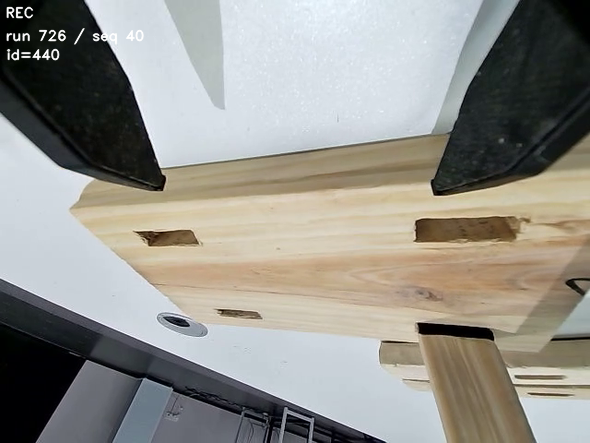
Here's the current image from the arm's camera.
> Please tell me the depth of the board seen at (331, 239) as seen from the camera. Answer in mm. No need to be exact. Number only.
120
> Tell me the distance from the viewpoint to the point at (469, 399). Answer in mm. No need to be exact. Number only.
126
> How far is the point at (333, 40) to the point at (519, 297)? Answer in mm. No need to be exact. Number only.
132
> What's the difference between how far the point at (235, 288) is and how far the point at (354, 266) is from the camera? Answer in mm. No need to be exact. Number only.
40
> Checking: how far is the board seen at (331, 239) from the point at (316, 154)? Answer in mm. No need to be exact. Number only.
37
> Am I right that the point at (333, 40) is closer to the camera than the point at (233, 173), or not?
Yes
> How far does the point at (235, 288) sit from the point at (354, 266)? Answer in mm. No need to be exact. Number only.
79
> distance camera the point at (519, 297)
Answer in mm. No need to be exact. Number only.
123
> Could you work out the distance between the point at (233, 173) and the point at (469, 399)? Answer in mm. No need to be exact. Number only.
148
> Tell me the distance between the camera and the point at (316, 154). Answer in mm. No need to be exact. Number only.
121
